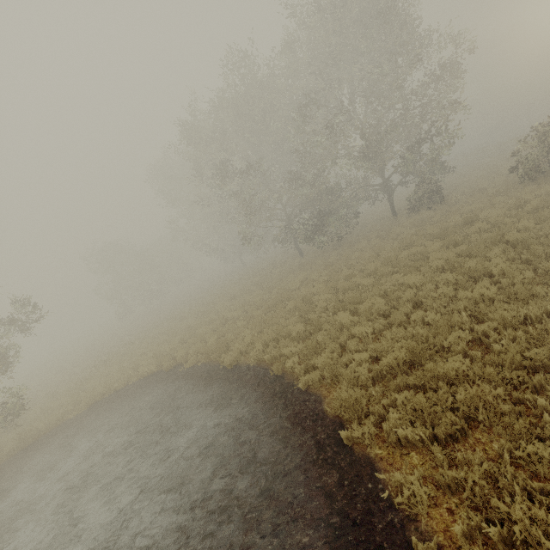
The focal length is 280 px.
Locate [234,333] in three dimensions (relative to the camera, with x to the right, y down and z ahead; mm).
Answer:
(-2083, 2960, 14031)

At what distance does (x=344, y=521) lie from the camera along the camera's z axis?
4.06m

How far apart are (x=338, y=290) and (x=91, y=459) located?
11303mm

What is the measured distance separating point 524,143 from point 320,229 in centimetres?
1277

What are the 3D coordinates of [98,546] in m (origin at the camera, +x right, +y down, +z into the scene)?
(-3.69, 5.67, 5.75)

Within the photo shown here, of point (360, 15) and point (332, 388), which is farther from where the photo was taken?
point (360, 15)

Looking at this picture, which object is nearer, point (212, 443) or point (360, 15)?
point (212, 443)

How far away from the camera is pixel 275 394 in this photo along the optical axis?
7832 mm

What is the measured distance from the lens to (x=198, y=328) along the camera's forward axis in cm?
1767

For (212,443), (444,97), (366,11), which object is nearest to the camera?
(212,443)

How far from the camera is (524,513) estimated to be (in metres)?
3.07

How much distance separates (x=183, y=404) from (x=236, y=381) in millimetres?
2157

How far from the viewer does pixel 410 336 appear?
713 cm

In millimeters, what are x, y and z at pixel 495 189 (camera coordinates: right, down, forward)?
(12988, -5038, 16203)

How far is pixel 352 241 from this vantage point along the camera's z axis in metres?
21.7

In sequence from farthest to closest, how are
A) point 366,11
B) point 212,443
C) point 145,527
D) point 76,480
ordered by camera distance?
point 366,11 > point 76,480 > point 212,443 > point 145,527

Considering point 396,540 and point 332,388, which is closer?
point 396,540

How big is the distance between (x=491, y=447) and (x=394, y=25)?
2060cm

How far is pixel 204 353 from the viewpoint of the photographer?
1281 cm

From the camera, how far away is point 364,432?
5117 mm
